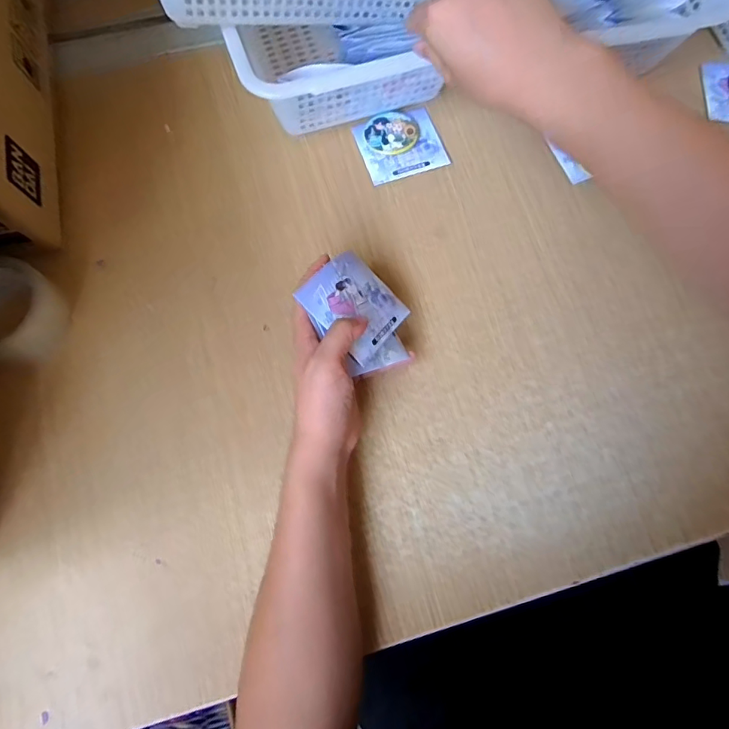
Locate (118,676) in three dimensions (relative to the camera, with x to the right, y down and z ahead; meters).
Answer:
(-0.203, 0.258, 0.395)

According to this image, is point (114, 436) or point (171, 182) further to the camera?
point (171, 182)

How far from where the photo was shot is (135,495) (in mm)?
440

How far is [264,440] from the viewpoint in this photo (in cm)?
46.4

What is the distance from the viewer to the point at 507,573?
0.433 meters

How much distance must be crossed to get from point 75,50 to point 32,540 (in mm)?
559

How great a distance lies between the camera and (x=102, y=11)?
2.071ft

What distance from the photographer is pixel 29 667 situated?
0.388 meters

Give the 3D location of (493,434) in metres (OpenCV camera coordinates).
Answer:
(0.127, 0.069, 0.470)

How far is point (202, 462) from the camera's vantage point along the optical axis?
45.4cm

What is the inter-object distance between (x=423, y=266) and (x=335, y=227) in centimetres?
10.6

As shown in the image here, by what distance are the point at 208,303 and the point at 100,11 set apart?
18.34 inches

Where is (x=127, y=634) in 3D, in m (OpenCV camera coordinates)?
(-0.201, 0.229, 0.405)

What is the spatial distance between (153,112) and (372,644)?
0.617m

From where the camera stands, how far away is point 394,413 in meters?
0.470

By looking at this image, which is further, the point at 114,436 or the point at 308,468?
the point at 114,436

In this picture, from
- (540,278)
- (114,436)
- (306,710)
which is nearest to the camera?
(306,710)

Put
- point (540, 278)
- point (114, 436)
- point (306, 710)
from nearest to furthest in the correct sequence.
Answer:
point (306, 710) < point (114, 436) < point (540, 278)

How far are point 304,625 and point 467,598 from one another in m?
0.153

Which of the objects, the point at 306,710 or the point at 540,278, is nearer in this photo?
the point at 306,710

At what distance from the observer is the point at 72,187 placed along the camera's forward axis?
52.7 cm

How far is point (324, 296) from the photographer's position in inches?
16.35

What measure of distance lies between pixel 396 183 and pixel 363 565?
40.1 centimetres
